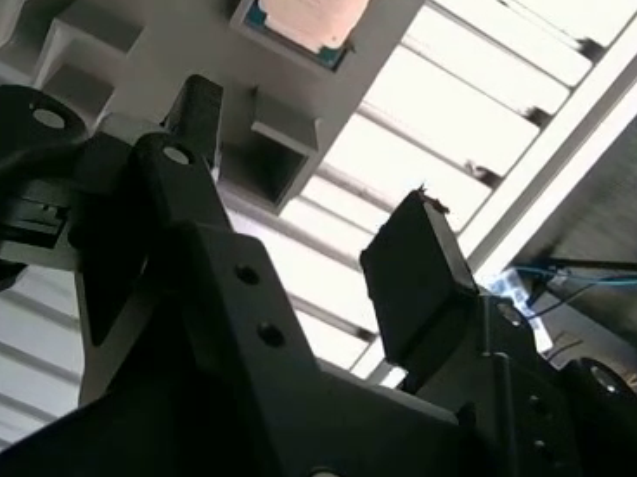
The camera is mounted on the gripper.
Operator: Estimate how far from the lens the spot at (423, 464) is. Report lengths in cm. Leave out the unit.
Robot: 8.4
Operator: What is the direct line distance between the spot at (476, 201) and the spot at (49, 389)? Report lengths in cm. Leave out the unit.
Robot: 28.3
Operator: Distance of the spot at (594, 220) from camera < 200 cm? Yes or no?
Robot: Yes.
Operator: Relative to the camera, is the spot at (476, 201) nearer than the spot at (527, 382)? Yes or no?
Robot: No.
Operator: What's the depth of the spot at (452, 201) in this frame? Report lengths in cm. Leave out the unit.
Robot: 37.3
Operator: Is the spot at (412, 356) less than 6 cm from the camera? Yes or no?
Robot: No.
Operator: does the spot at (49, 389) exceed 20 cm in distance from the camera
Yes or no?
Robot: Yes.
